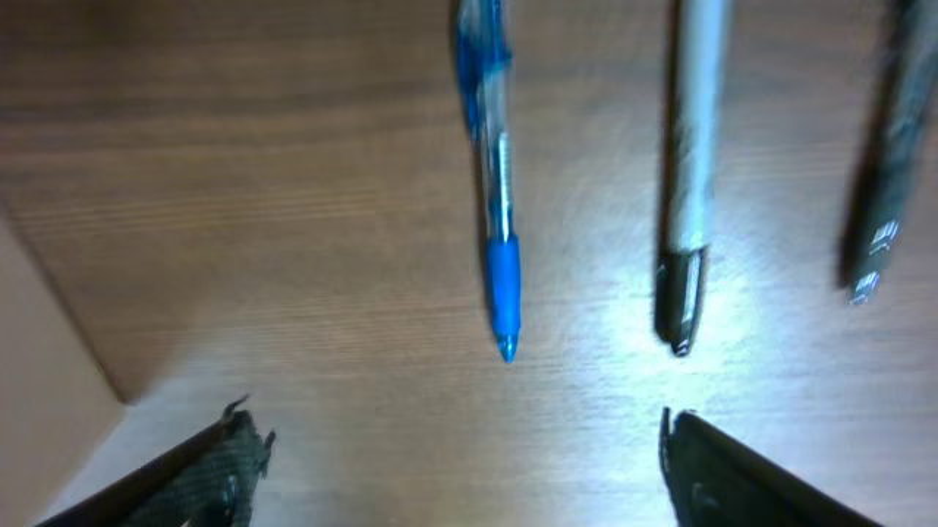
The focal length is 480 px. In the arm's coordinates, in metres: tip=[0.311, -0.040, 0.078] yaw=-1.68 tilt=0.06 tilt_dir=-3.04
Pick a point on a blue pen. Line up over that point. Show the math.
Blue pen: at (484, 56)
Going straight down, the gripper lands at: (462, 240)
Gap right in the image ≈ 0.006 m
Gap up in the image ≈ 0.063 m
Image right, in the arm's axes = (cos(yaw), sin(yaw)) = (cos(-1.68), sin(-1.68)) = (-0.109, -0.994)
Image up, in the arm's axes = (-sin(yaw), cos(yaw)) = (0.994, -0.109)
Move = gap right × image right + gap up × image up = 0.006 × (-0.109, -0.994) + 0.063 × (0.994, -0.109) = (0.062, -0.013) m
Target = tip + move = (0.311, -0.040) + (0.062, -0.013) = (0.373, -0.053) m
Length of the move = √(0.062² + (-0.013)²) = 0.063 m
Lined up before moving (within 0.02 m)? 0.063 ≥ 0.02, so no
